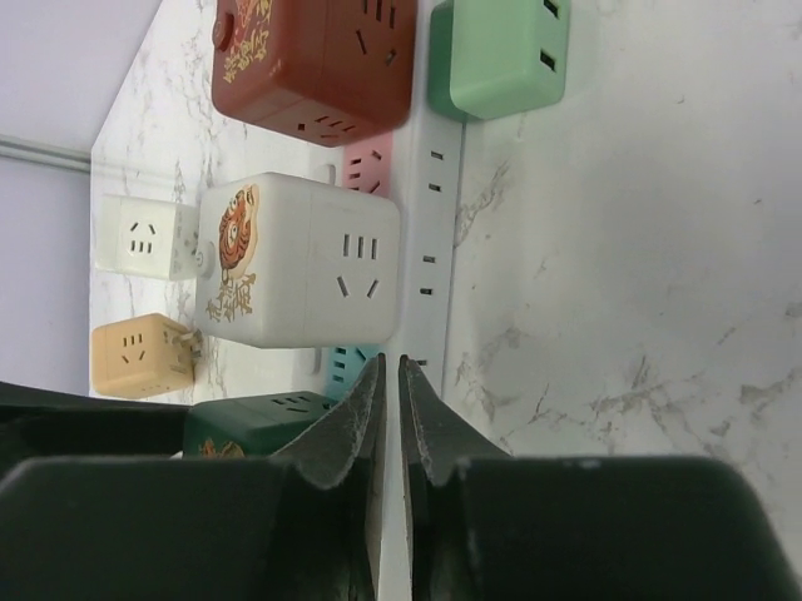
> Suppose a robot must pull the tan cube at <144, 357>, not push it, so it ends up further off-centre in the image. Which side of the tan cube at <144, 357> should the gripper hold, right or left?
left
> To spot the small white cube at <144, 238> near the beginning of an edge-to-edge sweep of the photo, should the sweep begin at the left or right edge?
left
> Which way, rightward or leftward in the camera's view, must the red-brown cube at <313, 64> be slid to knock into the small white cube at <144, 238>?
leftward
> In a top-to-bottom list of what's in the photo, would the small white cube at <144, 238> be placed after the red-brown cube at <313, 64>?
yes
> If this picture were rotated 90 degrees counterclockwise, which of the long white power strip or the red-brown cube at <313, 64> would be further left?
the red-brown cube
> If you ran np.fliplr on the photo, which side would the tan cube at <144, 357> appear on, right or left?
right
